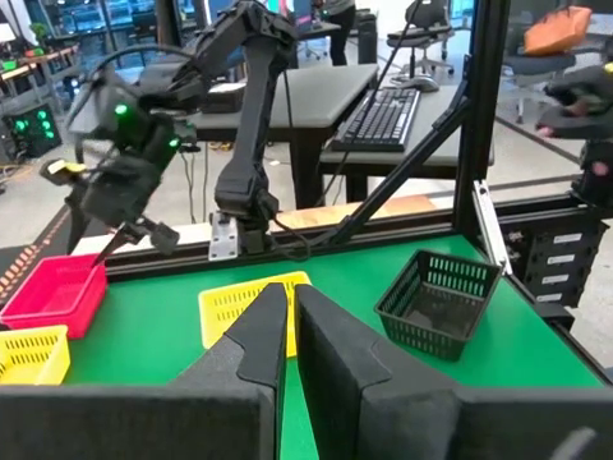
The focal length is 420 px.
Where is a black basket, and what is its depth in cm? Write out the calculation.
Location: (431, 308)
Endpoints: (396, 281), (480, 318)
Apparent size = √((480 - 396)² + (318 - 281)²) = 92 px
Actual size ≈ 11.6 cm
Depth = focal length × actual size / apparent size = 420 × 11.6 / 92 = 53.0 cm
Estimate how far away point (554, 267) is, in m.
0.735
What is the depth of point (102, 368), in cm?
55.6
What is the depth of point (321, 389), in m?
0.078
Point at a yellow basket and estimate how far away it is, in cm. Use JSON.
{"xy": [19, 357], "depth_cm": 56.6}
